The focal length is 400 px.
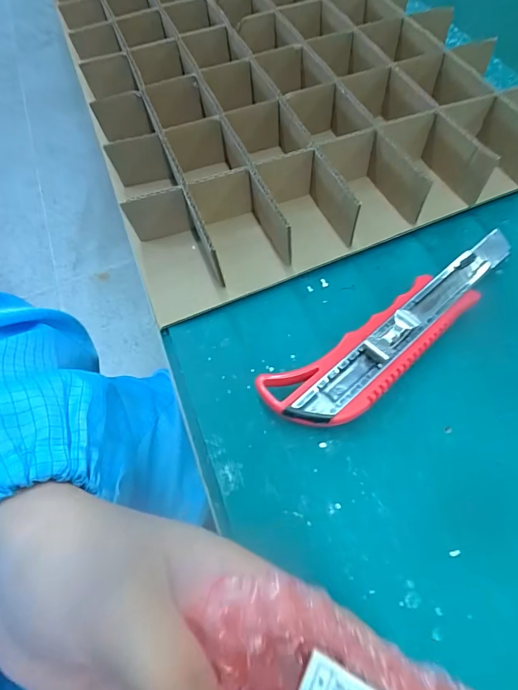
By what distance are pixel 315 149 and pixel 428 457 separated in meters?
0.198

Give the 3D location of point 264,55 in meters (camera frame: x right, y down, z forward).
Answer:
(0.004, -0.236, 0.313)

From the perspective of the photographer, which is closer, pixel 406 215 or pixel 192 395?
pixel 192 395

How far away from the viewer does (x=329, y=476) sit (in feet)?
0.689

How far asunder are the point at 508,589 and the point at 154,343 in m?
1.019

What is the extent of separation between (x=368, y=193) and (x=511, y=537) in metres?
0.219

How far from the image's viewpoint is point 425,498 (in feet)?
0.658

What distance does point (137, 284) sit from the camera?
1162 millimetres

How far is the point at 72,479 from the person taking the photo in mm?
161

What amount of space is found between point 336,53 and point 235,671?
1.335 feet

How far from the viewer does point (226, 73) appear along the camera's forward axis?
0.309 metres

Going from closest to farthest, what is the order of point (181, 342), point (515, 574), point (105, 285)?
point (515, 574) < point (181, 342) < point (105, 285)

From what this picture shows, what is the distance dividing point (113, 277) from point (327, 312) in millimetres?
1093

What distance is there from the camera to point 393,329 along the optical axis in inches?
8.59

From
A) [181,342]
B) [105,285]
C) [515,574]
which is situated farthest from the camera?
[105,285]

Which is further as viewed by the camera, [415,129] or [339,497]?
[415,129]

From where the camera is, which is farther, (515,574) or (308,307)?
(308,307)

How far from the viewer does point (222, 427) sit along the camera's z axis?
22.7 cm

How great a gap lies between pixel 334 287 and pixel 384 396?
7.9 centimetres

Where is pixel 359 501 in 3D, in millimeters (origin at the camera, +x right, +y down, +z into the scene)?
(50, 78, 203)

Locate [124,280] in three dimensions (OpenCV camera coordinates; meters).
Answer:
(-0.404, -0.196, 1.195)

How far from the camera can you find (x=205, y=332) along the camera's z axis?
0.251m

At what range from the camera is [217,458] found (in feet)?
0.719
